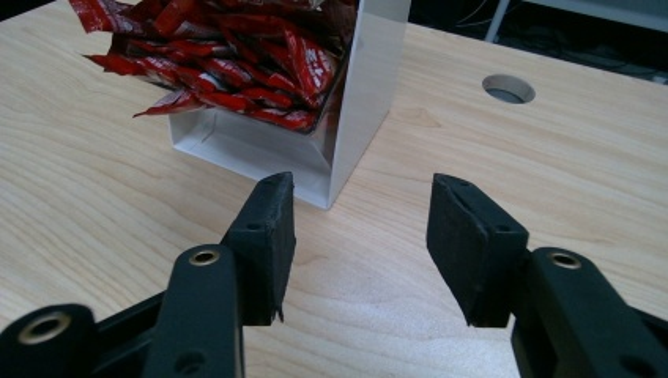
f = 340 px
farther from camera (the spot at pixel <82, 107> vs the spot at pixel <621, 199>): the spot at pixel <82, 107>
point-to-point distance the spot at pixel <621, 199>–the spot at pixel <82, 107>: 17.4 inches
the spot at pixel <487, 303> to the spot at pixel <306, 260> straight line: 5.6 inches
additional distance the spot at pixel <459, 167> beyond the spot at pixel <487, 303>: 7.3 inches
